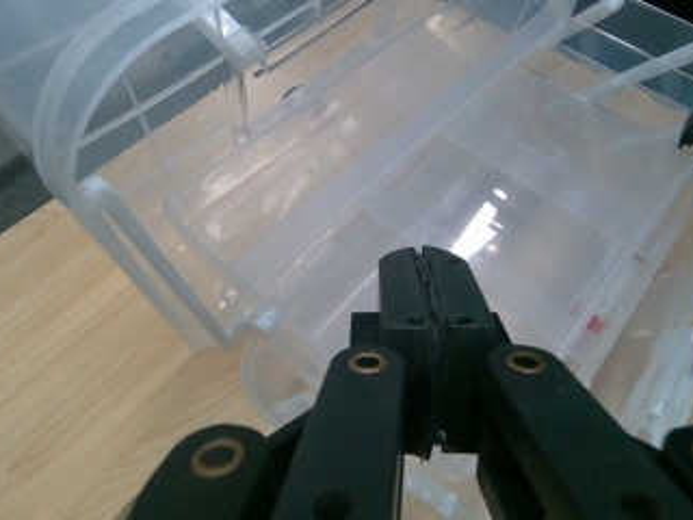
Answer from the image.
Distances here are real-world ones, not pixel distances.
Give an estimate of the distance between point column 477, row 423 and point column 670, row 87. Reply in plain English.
Around 37 cm.

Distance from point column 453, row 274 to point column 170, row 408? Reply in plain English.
~30 cm

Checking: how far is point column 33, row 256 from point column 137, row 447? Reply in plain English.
I get 20 cm.

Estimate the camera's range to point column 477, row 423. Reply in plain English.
The depth is 8 cm.

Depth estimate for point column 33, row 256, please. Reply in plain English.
Its depth is about 41 cm.

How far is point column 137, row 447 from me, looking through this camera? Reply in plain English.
Close to 33 cm.

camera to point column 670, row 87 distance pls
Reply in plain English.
Roughly 34 cm.

